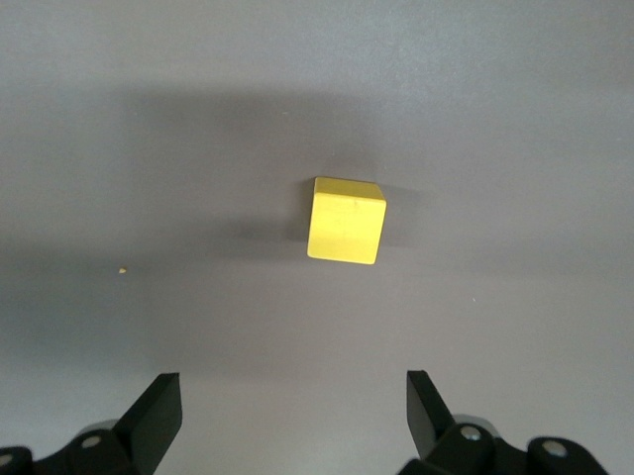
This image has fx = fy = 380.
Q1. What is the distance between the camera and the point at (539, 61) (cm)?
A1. 26.5

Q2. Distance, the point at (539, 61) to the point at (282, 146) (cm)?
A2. 19.1

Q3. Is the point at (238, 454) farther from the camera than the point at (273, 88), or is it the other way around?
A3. point at (238, 454)

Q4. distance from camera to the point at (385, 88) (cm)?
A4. 27.4

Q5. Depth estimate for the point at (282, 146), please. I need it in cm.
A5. 29.1

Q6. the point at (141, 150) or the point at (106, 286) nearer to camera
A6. point at (141, 150)

